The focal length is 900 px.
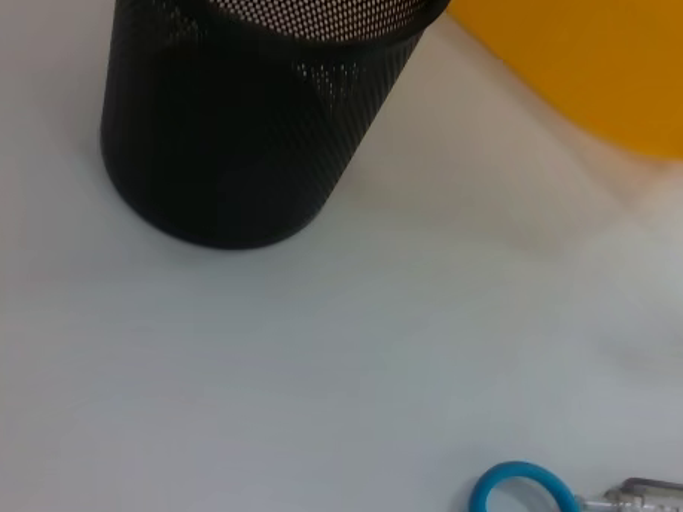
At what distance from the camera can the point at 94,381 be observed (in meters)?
0.253

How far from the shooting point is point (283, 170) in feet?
0.811

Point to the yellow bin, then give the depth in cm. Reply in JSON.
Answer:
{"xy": [625, 3], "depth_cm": 29.7}

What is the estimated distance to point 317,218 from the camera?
0.300 meters

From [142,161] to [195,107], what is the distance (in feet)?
0.132

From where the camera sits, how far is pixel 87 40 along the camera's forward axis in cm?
30.4

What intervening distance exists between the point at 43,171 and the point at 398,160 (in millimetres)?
120

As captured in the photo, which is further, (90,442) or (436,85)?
(436,85)

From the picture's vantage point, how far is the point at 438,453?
0.903ft

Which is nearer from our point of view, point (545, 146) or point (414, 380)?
point (414, 380)

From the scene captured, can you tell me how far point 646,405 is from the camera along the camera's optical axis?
305 millimetres

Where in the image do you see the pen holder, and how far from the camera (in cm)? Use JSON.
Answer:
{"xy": [268, 63], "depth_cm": 20.2}

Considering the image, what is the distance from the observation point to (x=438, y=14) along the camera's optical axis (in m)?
0.213

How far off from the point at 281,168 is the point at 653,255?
15.8cm

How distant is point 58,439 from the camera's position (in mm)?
244

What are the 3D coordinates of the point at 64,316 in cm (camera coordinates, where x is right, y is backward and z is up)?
(-8.0, -25.9, -1.7)

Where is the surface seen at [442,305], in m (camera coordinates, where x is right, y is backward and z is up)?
(0.033, -0.299, -0.016)

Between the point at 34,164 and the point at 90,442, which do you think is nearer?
the point at 90,442

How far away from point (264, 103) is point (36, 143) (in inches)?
3.93
